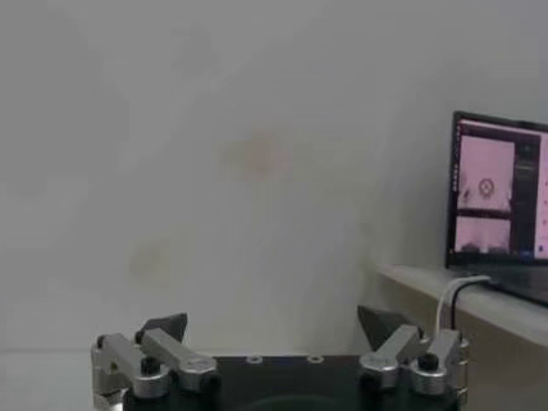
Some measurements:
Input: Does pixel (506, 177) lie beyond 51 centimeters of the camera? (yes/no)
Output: yes
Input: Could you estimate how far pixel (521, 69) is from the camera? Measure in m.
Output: 0.839
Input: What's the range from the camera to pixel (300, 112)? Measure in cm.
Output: 70.9
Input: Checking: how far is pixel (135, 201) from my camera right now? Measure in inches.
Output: 25.0
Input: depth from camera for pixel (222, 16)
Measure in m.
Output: 0.661
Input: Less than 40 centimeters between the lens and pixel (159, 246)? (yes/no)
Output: no
